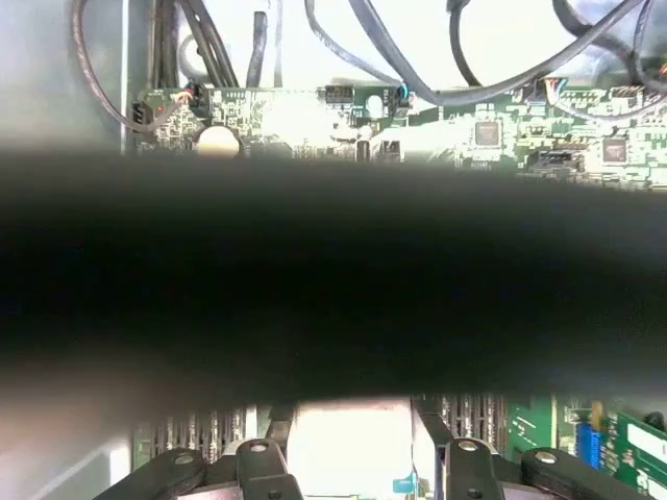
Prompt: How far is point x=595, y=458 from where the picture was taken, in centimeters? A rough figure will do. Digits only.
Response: 17

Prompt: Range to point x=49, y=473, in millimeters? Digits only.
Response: 139

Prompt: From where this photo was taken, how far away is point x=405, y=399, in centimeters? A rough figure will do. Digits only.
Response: 19

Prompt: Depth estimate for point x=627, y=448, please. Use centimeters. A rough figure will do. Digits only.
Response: 16

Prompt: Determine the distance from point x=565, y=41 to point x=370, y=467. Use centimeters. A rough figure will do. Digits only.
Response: 23

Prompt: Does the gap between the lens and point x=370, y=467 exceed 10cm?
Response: Yes.

